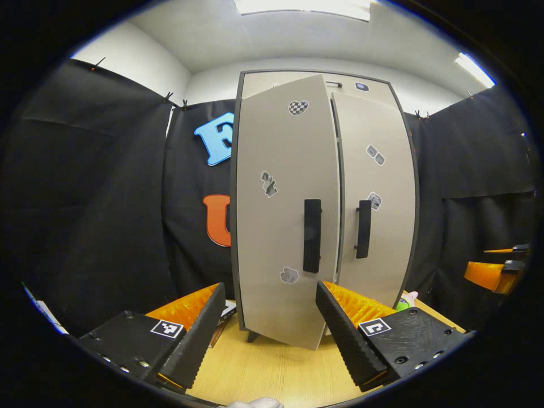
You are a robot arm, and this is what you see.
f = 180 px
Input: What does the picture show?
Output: A wide-angle view shows gripper jaws in front of a beige two-door cabinet on a pale wooden surface, with black curtains around it.
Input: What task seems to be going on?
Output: Opening or closing a cabinet door
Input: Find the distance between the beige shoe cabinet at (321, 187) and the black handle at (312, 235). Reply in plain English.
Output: Roughly 10.1 centimeters.
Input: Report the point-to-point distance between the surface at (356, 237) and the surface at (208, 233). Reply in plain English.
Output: They're about 78.5 centimeters apart.
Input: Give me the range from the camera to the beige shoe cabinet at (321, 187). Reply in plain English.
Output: It's 31.3 centimeters away.
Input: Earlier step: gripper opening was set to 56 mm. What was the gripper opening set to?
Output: It was set to 56 mm.
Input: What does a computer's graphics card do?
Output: It processes and renders images for display on a screen.
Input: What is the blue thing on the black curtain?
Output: It is a large blue letter, which looks like an E or F.
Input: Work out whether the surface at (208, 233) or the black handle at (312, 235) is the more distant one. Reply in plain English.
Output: The farther one is the surface at (208, 233).
